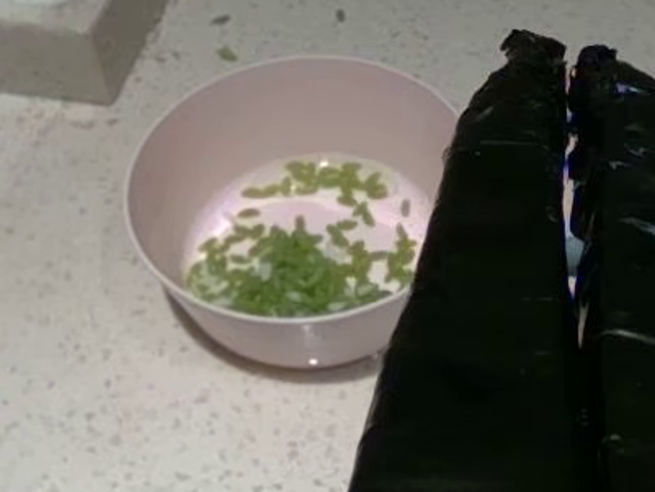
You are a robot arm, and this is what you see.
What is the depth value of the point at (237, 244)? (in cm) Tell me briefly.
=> It's roughly 40.1 cm from the lens.
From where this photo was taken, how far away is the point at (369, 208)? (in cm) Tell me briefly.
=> The point at (369, 208) sits about 40.6 cm away.
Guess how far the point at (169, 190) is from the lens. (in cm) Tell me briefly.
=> Approximately 39.1 cm.
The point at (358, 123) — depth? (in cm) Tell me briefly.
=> Roughly 40.8 cm.
